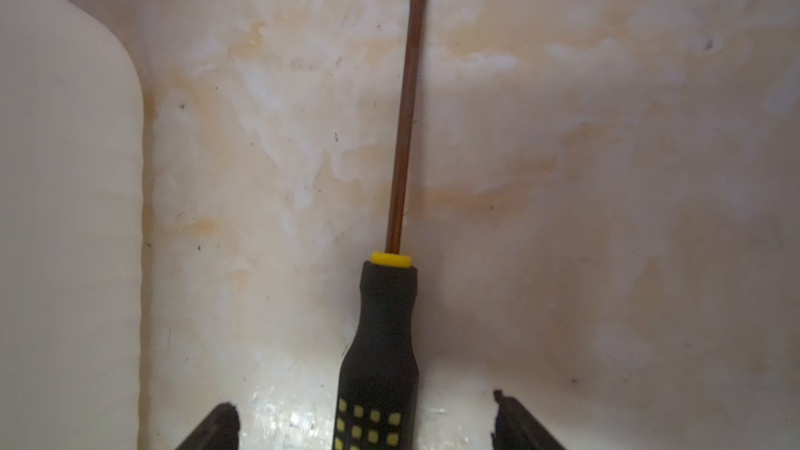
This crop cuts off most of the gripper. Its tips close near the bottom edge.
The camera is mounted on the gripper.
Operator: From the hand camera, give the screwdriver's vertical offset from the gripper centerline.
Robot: Up: 5mm.
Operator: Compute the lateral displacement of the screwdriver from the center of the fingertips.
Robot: Right: 6mm.
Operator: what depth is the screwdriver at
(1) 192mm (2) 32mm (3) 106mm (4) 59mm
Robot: 3
